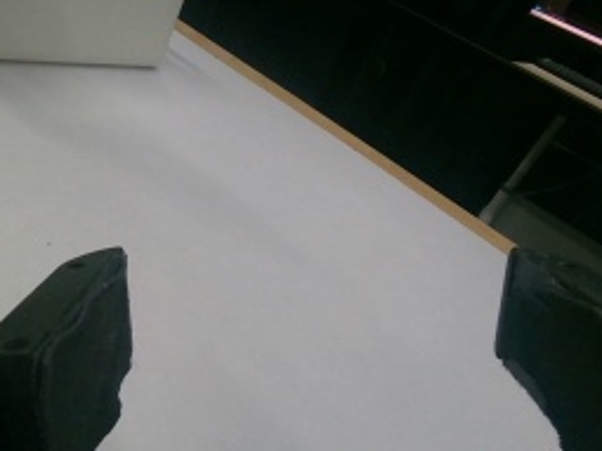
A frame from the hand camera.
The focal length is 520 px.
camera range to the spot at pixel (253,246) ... 30 cm.
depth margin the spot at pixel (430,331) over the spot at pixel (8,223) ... 8 cm.
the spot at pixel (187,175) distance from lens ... 34 cm.
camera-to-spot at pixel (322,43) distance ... 158 cm.
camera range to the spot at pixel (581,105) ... 107 cm.
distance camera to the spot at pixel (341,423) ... 22 cm.
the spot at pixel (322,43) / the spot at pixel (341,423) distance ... 150 cm.
